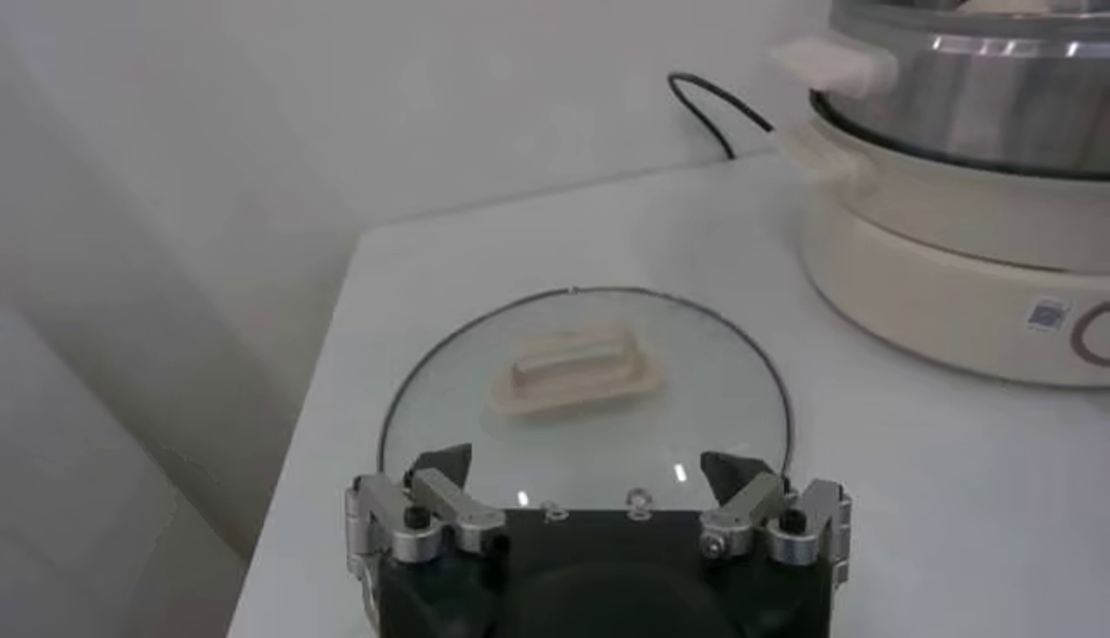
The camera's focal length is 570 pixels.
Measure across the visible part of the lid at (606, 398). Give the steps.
Physical size ≈ 28.5 cm
Edges: (394, 398), (786, 398)
Apparent size = 786 - 394 = 392 px
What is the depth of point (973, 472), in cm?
32.9
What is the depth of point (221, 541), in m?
0.749
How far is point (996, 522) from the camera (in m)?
0.303
